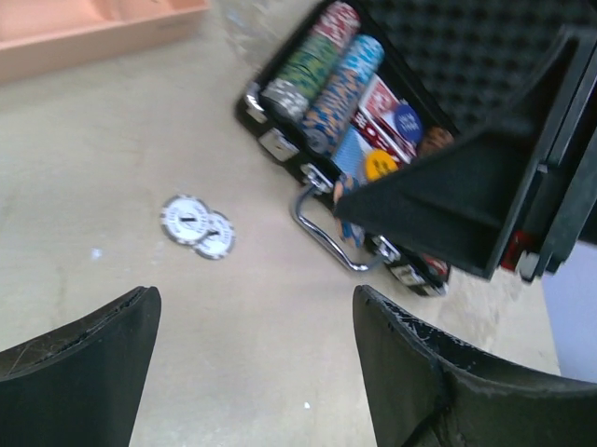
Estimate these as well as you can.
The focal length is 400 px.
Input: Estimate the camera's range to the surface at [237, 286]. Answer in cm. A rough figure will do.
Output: ~32 centimeters
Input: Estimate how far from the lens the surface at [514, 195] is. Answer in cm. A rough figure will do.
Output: ~17 centimeters
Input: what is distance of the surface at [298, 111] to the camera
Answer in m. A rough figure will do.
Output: ~0.35 meters
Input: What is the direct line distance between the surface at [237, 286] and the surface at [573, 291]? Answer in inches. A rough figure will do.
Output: ~24 inches
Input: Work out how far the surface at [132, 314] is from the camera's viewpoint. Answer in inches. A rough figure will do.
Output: ~5 inches
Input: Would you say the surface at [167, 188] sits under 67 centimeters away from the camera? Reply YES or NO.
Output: YES
